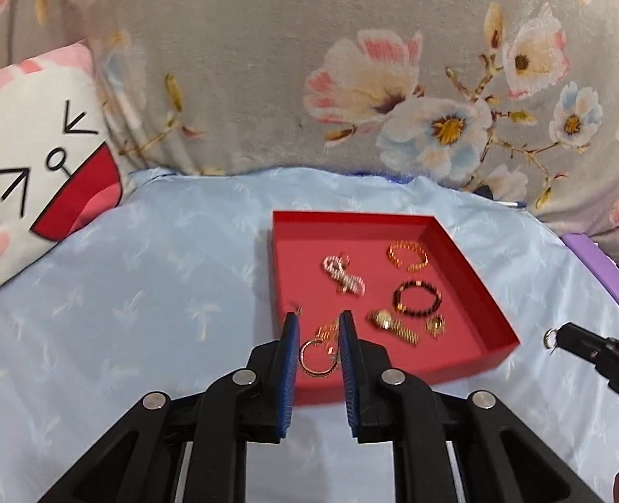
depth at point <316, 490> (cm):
17.7
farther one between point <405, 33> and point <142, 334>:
point <405, 33>
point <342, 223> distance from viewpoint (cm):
40.9
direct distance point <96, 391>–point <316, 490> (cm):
21.1
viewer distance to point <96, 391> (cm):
20.2
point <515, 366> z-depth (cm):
27.9
